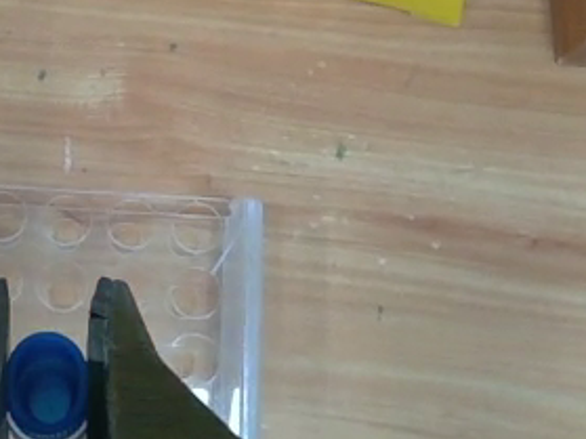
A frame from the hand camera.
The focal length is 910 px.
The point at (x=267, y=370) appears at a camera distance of 29.3cm.
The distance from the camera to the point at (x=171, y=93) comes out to 30.2cm.
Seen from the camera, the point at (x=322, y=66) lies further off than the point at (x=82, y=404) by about 20.0cm.
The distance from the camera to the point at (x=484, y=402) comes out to 30.9cm.
